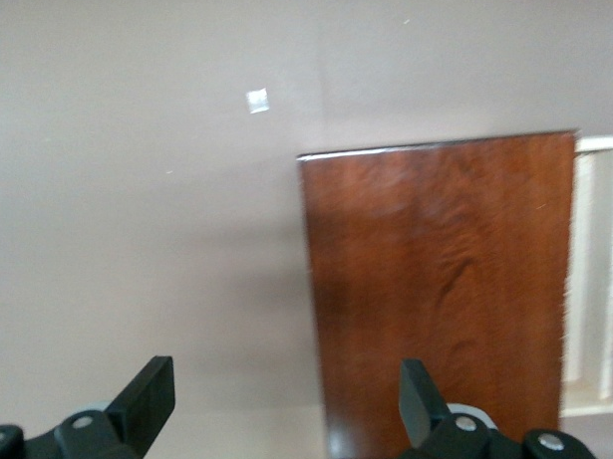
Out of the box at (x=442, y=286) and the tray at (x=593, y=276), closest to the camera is the box.
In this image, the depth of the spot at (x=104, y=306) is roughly 61.5cm.
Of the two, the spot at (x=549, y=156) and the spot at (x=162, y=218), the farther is the spot at (x=162, y=218).
